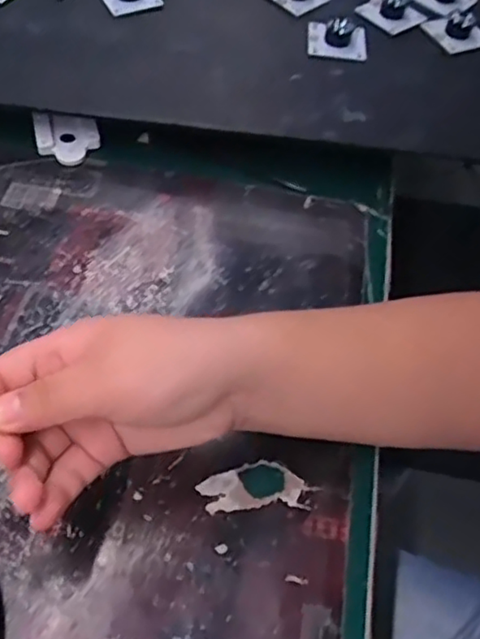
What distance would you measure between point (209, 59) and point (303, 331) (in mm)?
271

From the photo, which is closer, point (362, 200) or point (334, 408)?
point (334, 408)

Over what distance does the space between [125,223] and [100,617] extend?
0.787ft

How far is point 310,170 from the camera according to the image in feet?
1.465

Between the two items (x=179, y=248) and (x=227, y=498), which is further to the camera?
(x=179, y=248)

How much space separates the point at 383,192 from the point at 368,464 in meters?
0.208

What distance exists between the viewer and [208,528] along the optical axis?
0.316 m

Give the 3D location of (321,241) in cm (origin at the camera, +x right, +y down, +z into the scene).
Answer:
(5.3, -5.1, 42.4)

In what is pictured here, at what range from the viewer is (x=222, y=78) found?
0.466m

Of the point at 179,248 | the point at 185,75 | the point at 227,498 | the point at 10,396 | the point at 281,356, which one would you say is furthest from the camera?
the point at 185,75

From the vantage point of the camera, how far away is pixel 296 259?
41.5 cm

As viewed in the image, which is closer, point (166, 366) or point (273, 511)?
point (166, 366)

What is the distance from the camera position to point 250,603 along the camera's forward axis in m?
0.300

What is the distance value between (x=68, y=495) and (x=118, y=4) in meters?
0.401

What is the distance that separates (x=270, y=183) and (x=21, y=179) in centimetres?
17.4

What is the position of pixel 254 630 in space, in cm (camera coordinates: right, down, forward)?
(0.7, 14.1, 29.4)

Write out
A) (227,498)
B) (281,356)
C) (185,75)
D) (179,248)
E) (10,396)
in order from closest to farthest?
(10,396)
(281,356)
(227,498)
(179,248)
(185,75)

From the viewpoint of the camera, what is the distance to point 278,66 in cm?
48.5

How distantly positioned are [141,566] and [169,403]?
0.094 meters

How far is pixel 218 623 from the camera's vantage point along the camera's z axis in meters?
0.294

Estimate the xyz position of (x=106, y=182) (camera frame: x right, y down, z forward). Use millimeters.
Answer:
(-92, -95, 444)

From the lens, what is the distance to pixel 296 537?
31.9 centimetres

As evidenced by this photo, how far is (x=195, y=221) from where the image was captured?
1.412 ft
